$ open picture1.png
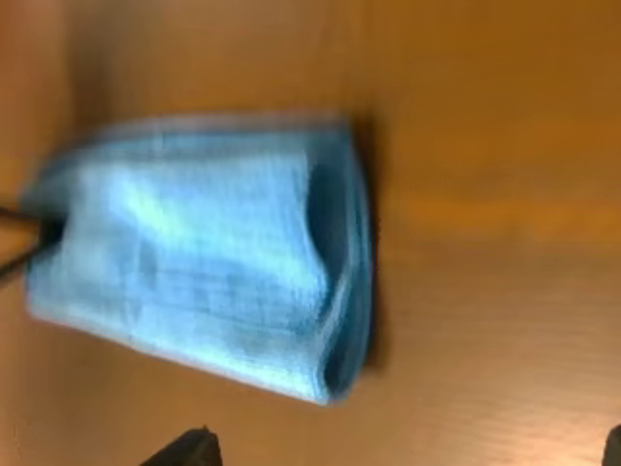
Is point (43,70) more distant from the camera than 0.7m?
No.
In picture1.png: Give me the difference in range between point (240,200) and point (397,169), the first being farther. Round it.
0.04m.
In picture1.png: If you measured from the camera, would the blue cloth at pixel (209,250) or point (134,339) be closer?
The blue cloth at pixel (209,250).
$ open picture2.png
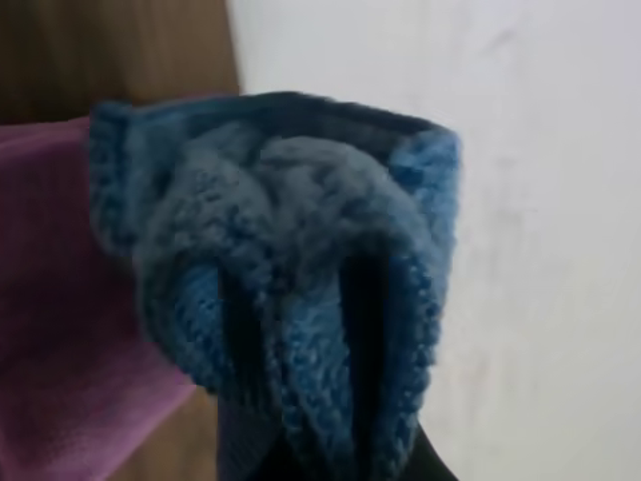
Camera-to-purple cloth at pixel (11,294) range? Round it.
0.12m.
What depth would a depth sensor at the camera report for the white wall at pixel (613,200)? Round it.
0.27m.
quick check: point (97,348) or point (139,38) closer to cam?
Point (97,348).
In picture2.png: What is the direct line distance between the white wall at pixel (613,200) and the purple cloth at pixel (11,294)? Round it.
0.31m.
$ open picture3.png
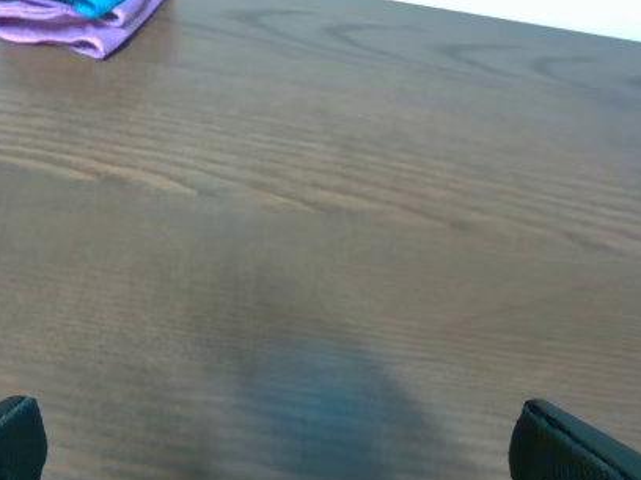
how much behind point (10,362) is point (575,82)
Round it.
0.30m.
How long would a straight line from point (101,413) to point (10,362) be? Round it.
0.05m.
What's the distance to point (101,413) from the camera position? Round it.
0.21m.
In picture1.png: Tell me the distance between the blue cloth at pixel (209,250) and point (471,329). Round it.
0.14m.
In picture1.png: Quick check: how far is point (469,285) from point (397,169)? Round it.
0.05m.
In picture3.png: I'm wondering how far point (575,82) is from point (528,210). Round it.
0.22m.
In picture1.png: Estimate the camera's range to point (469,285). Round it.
0.21m.
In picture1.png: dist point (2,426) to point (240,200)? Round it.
0.39m.
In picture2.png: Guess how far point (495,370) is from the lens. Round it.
0.33m.
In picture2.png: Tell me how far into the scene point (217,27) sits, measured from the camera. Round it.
0.23m.
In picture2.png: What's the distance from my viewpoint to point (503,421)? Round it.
0.35m.
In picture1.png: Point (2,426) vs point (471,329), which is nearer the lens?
Point (471,329).
